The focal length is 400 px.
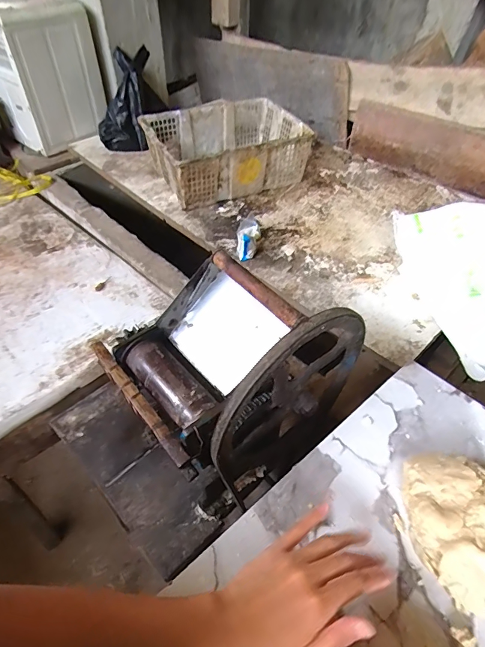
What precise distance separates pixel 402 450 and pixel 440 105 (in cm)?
124.3

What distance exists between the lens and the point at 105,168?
4.648ft

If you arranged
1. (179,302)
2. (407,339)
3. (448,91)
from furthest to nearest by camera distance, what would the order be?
(448,91) → (407,339) → (179,302)

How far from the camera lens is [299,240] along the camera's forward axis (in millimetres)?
1120

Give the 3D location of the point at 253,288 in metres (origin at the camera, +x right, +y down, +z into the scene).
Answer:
(0.014, -0.045, 0.517)

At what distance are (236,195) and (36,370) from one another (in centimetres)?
77.7

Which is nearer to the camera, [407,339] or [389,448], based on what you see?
[389,448]

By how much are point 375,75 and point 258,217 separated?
0.65 meters

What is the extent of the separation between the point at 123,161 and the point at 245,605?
142.5 cm

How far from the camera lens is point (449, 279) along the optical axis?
90.7cm

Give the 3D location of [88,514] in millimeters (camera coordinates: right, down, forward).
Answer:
(-486, 602, 1259)

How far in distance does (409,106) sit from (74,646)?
1560 mm

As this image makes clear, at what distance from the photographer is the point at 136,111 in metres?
1.44

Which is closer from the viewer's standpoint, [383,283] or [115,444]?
[115,444]

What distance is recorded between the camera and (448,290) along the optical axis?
2.974 feet

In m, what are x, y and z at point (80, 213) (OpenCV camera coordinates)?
(-0.508, -0.345, 1.247)

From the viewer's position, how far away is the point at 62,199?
1.29m

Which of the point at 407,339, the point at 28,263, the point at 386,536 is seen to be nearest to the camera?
the point at 386,536

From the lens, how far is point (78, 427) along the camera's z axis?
73.1cm

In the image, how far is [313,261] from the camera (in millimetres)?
1053

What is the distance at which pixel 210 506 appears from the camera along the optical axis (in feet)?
2.06

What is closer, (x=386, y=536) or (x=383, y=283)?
(x=386, y=536)

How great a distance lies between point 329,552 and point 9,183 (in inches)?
60.56
